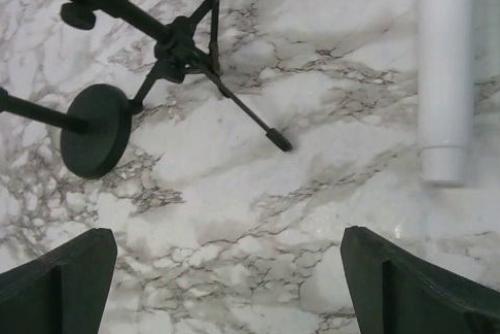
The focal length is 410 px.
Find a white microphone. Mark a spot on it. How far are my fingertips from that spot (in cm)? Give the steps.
Where the fingertips would meet: pixel (227, 237), depth ≈ 14.9 cm
White microphone: pixel (447, 58), depth ≈ 24.2 cm
Ahead = object depth - fingertip depth = 24.2 - 14.9 = 9.3 cm
Right of the fingertips ≈ 12.9 cm
Down from the fingertips ≈ -9.5 cm
Total distance = √(ahead² + right² + down²) = √(9.3² + 12.9² + (-9.5)²) = 18.5 cm
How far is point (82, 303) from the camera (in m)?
0.118
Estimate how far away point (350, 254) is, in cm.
14.0
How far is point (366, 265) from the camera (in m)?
0.121
